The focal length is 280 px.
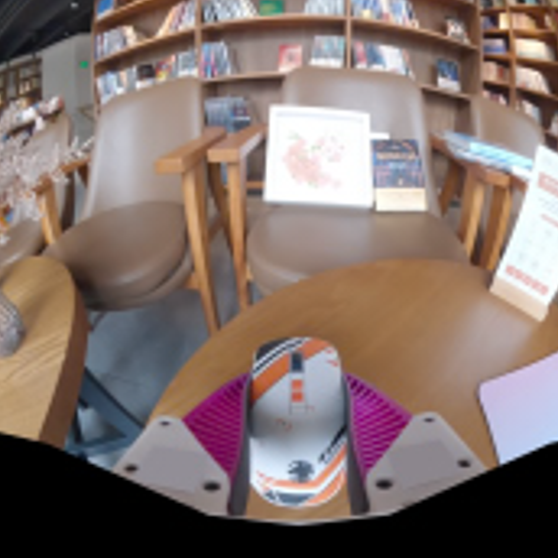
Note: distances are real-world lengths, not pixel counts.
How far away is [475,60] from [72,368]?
219.3 centimetres

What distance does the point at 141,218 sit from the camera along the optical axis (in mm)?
735

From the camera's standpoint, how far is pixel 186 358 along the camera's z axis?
0.88 meters

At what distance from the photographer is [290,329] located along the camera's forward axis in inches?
11.46

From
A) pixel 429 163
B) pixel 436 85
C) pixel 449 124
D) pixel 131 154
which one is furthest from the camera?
pixel 449 124

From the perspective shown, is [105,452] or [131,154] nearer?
[105,452]

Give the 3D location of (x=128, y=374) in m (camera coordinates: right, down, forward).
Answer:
(-0.513, 0.324, 0.821)

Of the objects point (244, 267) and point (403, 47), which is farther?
point (403, 47)

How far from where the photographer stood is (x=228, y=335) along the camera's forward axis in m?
0.29

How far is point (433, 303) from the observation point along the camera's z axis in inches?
12.07

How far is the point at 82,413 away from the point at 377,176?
3.782 ft

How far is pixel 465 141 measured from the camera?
0.47 metres

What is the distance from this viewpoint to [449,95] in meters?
1.40

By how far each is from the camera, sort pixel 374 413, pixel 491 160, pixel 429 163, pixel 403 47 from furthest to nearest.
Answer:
pixel 403 47 > pixel 429 163 > pixel 491 160 > pixel 374 413

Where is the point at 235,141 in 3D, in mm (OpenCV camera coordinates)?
(-102, -304, 575)

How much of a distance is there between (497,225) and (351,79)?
23.32 inches

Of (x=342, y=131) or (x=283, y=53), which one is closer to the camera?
(x=342, y=131)

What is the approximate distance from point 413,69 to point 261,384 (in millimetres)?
2051

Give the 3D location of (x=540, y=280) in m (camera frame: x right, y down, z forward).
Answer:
(0.342, 0.007, 0.252)

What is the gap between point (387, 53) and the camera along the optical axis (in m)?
1.11

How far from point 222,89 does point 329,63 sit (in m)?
0.76

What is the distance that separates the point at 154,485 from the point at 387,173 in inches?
31.07

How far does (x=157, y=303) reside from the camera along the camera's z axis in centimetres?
108.7
